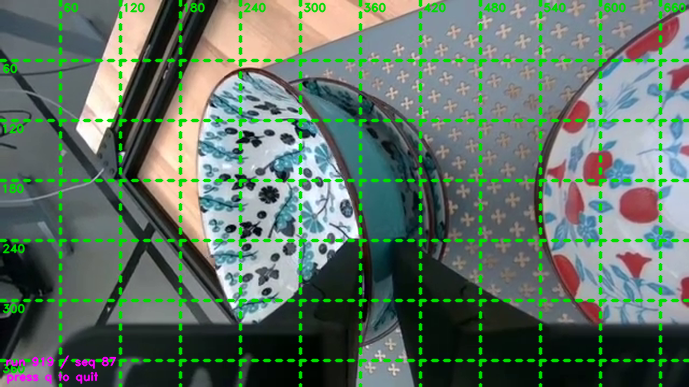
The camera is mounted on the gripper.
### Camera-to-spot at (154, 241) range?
190.2 centimetres

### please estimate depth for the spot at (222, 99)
15.1 centimetres

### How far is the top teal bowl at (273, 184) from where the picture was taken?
18.3 centimetres

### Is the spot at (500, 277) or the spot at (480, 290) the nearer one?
the spot at (480, 290)

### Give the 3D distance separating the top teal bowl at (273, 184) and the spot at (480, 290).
13.2 centimetres

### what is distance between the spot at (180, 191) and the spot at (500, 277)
46.4 centimetres

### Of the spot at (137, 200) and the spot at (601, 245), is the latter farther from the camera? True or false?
false

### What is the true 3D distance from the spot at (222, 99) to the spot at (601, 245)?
16.8 centimetres

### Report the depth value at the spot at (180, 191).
51.1 centimetres

